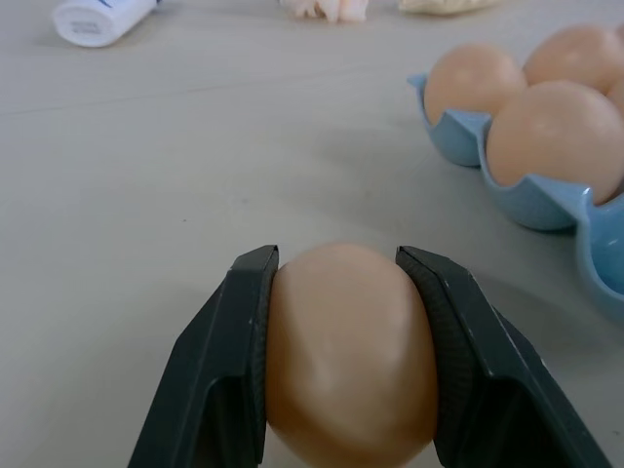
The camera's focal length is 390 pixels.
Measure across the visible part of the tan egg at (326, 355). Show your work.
Actual size ≈ 3.1 cm
Edge pixels: (267, 355), (433, 355)
Size in the image = 433 − 267 = 166 px
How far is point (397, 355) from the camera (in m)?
0.068
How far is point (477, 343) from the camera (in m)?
0.062
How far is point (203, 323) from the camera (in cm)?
6.8
